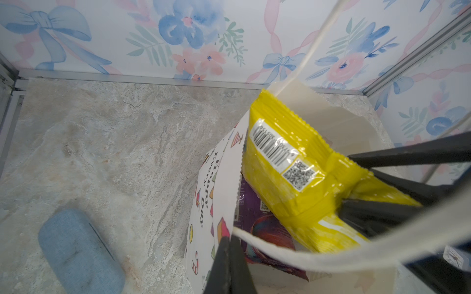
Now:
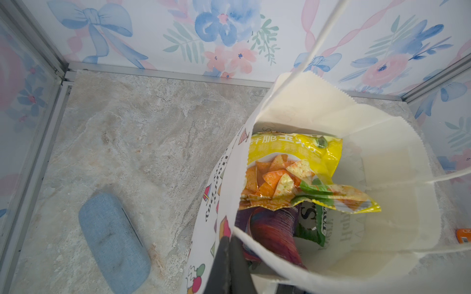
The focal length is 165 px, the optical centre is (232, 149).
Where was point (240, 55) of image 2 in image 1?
[209, 57]
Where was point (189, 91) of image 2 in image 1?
[159, 96]
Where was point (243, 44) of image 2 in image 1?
[211, 46]
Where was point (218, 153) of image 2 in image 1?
[192, 157]
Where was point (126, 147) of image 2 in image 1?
[91, 158]
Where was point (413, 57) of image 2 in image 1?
[368, 55]
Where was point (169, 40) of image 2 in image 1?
[132, 44]
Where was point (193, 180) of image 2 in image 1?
[167, 186]
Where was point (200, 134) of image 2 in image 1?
[172, 139]
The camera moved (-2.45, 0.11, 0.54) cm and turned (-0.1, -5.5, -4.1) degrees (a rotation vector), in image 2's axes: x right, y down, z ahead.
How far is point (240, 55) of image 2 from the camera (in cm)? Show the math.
In image 1: (209, 57)
Lens distortion: small, but non-square pixels can throw off triangulation
Depth ≈ 45.1 cm
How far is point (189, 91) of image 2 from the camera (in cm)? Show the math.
In image 1: (159, 96)
Lens distortion: small
Corrected for the turn = (159, 96) rotated by (0.1, 5.5, 4.1) degrees = (181, 93)
Shift in x = 181 - 189 = -8 px, too small to triangulate
Depth ≈ 43.5 cm
